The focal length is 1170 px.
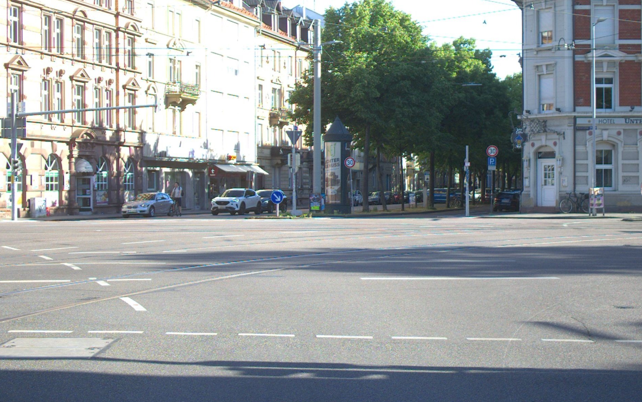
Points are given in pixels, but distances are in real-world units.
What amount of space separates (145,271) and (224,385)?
9638 millimetres

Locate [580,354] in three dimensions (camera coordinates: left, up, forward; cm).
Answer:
(-225, -132, 1019)

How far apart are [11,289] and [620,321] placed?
7.57 meters

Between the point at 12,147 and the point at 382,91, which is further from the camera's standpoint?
the point at 382,91

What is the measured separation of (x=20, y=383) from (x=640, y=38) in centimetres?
5310

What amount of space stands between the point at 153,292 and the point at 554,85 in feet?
154

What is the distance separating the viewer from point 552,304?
547 inches

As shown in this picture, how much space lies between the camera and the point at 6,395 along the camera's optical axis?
25.8ft

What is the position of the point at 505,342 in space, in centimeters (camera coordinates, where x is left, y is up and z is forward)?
(-171, -130, 1089)

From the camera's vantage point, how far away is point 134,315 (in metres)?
12.4

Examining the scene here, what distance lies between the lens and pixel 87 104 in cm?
6853

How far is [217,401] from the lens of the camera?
25.6 feet

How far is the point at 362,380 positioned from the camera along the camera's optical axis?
28.3 ft

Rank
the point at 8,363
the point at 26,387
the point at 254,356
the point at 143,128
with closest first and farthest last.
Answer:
1. the point at 26,387
2. the point at 8,363
3. the point at 254,356
4. the point at 143,128

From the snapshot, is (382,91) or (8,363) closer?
(8,363)

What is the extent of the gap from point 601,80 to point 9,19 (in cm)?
3001

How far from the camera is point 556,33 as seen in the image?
64185mm

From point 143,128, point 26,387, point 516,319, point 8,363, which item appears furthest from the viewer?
point 143,128

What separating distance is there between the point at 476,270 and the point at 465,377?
9.90 m

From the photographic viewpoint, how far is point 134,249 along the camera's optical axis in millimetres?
23454

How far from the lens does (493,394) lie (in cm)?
828

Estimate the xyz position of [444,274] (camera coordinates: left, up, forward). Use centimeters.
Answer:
(-191, -112, 1806)

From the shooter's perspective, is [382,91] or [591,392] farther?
[382,91]
